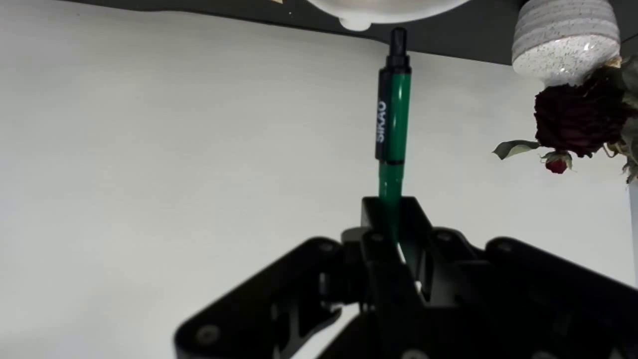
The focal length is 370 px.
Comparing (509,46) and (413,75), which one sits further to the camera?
(413,75)

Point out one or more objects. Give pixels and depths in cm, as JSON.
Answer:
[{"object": "pen", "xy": [393, 125], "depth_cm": 14.5}]

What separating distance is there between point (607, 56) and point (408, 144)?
0.812 ft

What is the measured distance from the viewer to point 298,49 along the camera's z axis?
476mm

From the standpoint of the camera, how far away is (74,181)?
455mm

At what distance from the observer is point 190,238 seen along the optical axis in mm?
485

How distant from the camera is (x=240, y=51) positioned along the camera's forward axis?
18.32 inches

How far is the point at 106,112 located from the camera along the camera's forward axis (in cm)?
45.1

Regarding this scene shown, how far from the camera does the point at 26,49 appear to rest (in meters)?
0.426

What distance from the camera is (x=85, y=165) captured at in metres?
0.454

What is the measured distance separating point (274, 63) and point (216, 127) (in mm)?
113

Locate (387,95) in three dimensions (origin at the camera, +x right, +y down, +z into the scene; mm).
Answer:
(26, -33, 143)

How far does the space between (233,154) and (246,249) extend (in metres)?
0.130

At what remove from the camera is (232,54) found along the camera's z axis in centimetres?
46.4

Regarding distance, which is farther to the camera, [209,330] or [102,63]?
[102,63]

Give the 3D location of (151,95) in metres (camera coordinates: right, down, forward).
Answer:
(-0.212, -0.106, 0.456)

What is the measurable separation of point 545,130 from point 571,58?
5.8cm

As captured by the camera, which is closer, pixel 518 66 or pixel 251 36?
pixel 518 66
